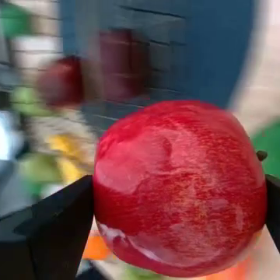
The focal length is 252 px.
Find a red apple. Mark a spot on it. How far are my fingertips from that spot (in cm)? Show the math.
Where the fingertips would meet: at (175, 184), depth ≈ 10.9 cm
Red apple: at (179, 187), depth ≈ 8.2 cm
Forward = object depth - fingertip depth = 8.2 - 10.9 = -2.7 cm
Right of the fingertips ≈ -0.1 cm
Down from the fingertips ≈ -0.4 cm
Distance = √(forward² + right² + down²) = √((-2.7)² + (-0.1)² + (-0.4)²) = 2.7 cm
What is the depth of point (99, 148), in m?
0.099
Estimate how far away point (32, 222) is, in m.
0.064
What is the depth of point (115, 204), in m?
0.088
